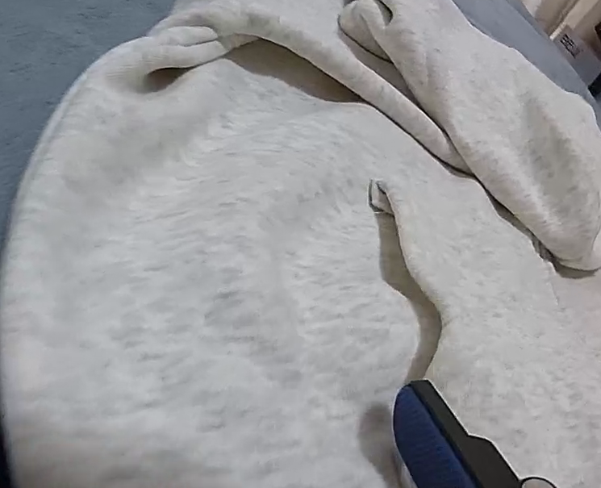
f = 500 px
Range to point (356, 139) in m? Answer in a sentence. The depth of point (356, 139) is 0.216m.
Point (456, 165) is how far from the camera in m? Answer in a sentence. Point (456, 165) appears at a camera distance of 0.271m.
how far away is the hoodie at (216, 272) from the camera in this shot
[m] Answer in a sentence. Along the camera's viewing axis, the hoodie at (216, 272) is 0.118m out.
Along the viewing direction, how far away is point (404, 410) in m? Answer in a sentence. The distance between the lens and point (404, 410) is 0.104m.
Say the depth of point (115, 331). [m] Answer in a sentence. The camera's distance to point (115, 331) comes out to 0.092m.
Please tell me the depth of point (359, 319) as seen from the camera. [m] Answer in a sentence. Looking through the camera, point (359, 319) is about 0.138m away.
